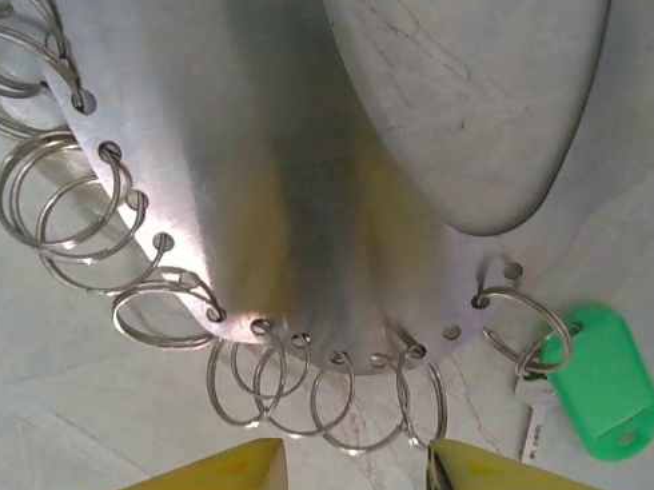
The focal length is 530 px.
The width of the green key is 0.9 inches.
The green key sits 4.9 inches from the camera.
